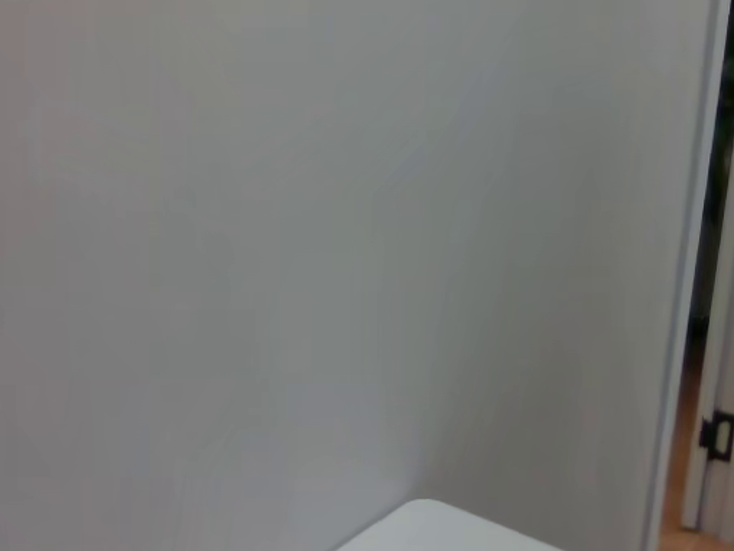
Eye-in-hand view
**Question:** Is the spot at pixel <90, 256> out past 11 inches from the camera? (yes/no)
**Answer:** yes

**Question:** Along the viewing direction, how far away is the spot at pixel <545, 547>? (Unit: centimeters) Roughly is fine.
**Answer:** I'd say 72 centimeters.

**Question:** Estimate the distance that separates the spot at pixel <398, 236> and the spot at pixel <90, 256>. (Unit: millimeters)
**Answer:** About 273 millimeters, straight-line.

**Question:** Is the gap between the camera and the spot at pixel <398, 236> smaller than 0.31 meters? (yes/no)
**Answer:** no

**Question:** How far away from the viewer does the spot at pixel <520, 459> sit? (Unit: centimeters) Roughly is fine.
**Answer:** Close to 90 centimeters.

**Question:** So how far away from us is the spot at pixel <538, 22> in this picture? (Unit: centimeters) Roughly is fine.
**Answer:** Close to 77 centimeters.

